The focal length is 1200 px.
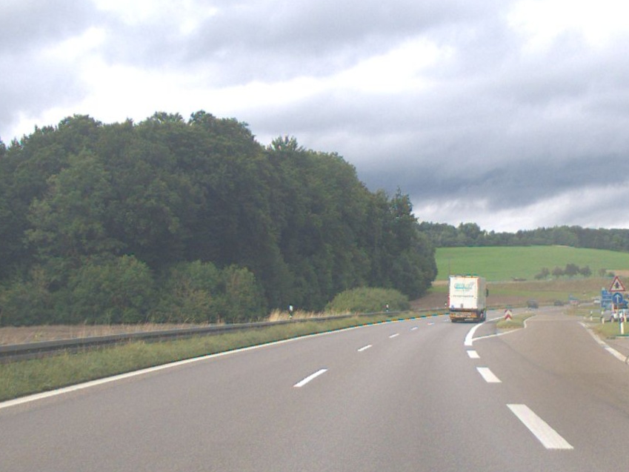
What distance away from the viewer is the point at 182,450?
40.8 feet

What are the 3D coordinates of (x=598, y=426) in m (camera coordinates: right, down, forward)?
(3.63, 2.32, 14.99)

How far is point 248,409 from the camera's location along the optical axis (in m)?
17.3

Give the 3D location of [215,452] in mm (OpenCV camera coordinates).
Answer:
(-1007, 2111, 12307)

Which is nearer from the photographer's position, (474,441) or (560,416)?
(474,441)

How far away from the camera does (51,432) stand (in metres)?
14.1

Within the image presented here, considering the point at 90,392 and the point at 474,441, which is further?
the point at 90,392

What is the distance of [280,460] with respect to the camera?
38.4 feet

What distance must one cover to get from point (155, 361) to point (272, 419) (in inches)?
534

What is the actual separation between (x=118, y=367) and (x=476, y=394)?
8.87 metres

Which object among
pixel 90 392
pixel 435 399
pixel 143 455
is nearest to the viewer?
pixel 143 455

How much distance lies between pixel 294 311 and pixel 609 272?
25.7m

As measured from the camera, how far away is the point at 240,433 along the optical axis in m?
14.1

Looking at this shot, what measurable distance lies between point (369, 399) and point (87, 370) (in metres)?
7.09

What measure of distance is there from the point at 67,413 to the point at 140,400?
7.10 feet

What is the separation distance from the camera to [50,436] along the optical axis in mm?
13567

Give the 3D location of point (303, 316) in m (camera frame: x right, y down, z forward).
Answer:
(-0.58, 4.14, 65.34)

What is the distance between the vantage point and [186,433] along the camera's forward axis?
1399cm

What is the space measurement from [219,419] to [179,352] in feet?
54.3

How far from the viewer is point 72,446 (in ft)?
41.9

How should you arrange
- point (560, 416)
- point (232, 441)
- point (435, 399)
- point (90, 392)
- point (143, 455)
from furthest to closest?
point (90, 392) → point (435, 399) → point (560, 416) → point (232, 441) → point (143, 455)

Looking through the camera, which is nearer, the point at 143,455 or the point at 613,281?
the point at 143,455

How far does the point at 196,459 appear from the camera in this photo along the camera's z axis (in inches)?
465
